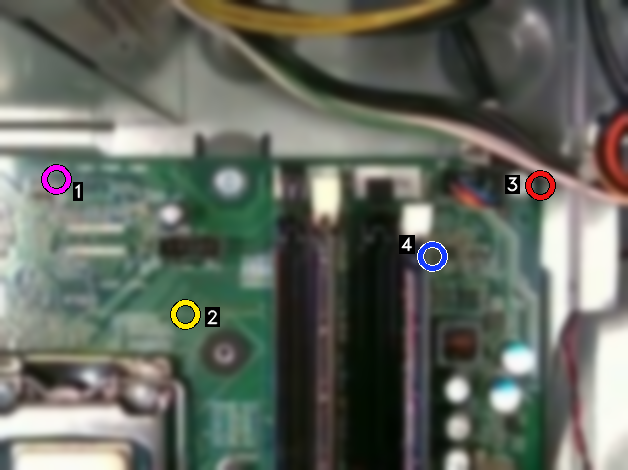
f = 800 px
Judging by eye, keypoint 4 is 0.200 m from the camera.
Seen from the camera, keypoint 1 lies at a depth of 0.198 m.
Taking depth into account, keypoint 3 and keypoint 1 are 0.122 m apart.
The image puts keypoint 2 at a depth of 0.200 m.
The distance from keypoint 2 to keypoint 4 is 0.064 m.
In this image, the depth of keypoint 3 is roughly 0.201 m.
